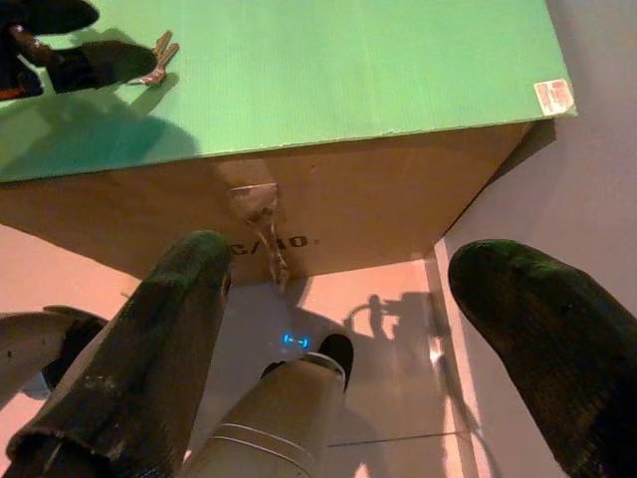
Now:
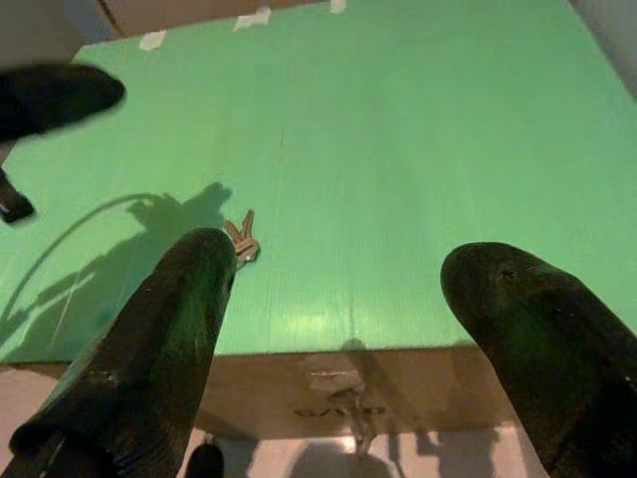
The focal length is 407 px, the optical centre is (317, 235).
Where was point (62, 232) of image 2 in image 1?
out of view
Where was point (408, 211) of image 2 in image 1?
[306, 23]
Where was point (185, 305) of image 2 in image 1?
on the gripper
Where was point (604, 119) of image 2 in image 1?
out of view
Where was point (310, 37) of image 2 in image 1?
out of view
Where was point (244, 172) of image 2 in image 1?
out of view
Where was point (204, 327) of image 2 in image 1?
on the gripper
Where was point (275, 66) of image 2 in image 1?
out of view
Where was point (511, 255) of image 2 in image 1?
on the gripper
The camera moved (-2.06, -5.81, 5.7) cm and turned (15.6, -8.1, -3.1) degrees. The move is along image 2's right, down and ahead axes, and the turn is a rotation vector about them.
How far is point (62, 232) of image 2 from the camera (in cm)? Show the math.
In image 1: out of view, so can't triangulate
Estimated depth ≈ 34.9 cm
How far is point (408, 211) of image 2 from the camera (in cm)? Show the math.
In image 1: (306, 23)
Lens distortion: small
Corrected for the turn = (306, 23) rotated by (-15.6, 8.1, 3.1) degrees = (370, 149)
Parallax in y = 149 - 211 = -62 px
Pixels from centre = 149 - 235 = -86 px
Depth = (focal length * move down - pixels from centre * move ahead) / parallax = (407 * (-5.81) - (-86) * 5.7) / (-62) = (-2364.67 - (-490.2)) / (-62) = -1874.47 / (-62) = 30.2 cm
